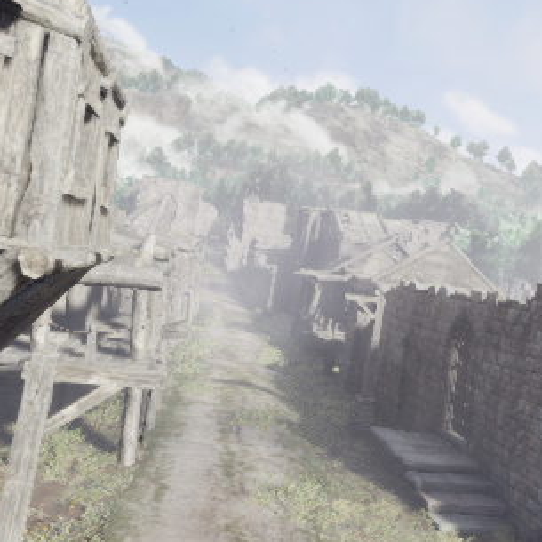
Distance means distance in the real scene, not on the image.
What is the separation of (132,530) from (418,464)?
7766mm

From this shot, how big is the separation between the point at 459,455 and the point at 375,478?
2.78 metres

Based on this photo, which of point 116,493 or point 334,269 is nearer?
point 116,493

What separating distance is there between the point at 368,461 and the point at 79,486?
26.8 ft

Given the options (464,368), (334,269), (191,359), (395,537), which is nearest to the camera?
(395,537)

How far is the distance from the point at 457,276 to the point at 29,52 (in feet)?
100.0

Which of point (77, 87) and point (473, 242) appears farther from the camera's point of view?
point (473, 242)

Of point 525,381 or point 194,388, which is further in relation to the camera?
point 194,388

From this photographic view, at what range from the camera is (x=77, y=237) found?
8372 mm

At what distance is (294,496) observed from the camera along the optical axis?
14315mm

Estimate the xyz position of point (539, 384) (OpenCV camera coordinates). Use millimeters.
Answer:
(6686, 2772, 13901)

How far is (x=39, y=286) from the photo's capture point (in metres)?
9.59

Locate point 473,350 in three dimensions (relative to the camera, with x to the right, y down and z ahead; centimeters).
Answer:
(657, 251, 1812)

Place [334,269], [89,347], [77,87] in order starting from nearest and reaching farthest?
[77,87] → [89,347] → [334,269]

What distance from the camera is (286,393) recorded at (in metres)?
24.3

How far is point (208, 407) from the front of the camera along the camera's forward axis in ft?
67.3

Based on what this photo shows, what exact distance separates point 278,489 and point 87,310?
8555 millimetres

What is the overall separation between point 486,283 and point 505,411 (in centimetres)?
1935

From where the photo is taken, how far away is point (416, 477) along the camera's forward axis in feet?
50.9

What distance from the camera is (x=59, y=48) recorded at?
20.9ft

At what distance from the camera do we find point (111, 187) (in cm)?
1060

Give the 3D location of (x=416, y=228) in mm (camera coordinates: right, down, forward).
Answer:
(14939, -4447, 56278)

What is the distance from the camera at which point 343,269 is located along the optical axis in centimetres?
3701
